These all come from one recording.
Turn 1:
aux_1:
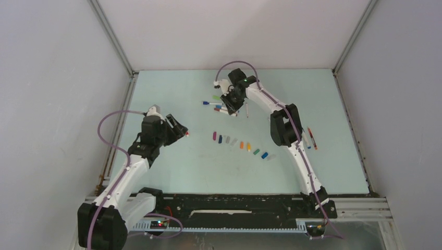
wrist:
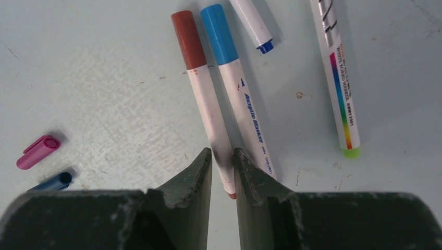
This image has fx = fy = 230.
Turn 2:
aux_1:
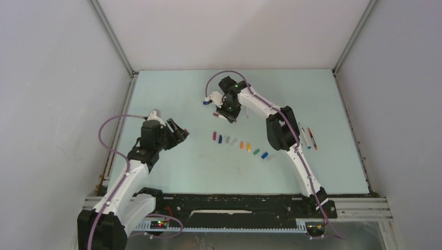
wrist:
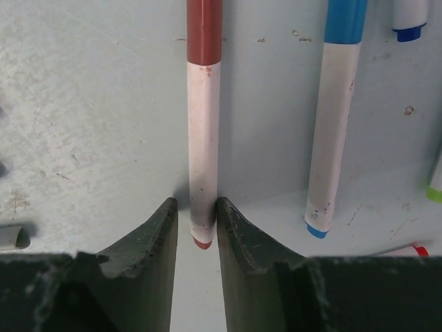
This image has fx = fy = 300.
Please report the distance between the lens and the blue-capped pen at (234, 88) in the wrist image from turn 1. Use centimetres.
12.7
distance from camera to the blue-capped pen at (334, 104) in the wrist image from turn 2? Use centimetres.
11.8
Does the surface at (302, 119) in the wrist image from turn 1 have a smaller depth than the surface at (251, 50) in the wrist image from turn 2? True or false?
false
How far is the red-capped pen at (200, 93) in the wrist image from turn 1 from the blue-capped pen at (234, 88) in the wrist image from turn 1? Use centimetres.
2.0
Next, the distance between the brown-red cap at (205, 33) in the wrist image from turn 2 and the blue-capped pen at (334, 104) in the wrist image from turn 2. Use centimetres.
5.6
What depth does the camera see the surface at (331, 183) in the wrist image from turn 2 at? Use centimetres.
13.6
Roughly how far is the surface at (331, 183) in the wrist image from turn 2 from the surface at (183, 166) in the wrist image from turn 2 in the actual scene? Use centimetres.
6.7
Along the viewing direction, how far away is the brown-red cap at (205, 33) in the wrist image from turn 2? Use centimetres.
10.0
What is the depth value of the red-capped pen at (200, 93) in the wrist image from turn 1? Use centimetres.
13.2
